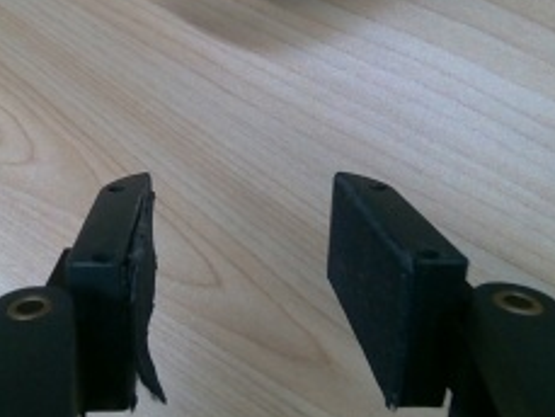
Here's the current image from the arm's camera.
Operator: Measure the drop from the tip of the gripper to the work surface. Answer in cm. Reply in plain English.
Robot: The tips are 5.9 cm up.
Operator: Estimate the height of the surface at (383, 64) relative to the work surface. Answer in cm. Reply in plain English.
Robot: It's 0.0 cm up.
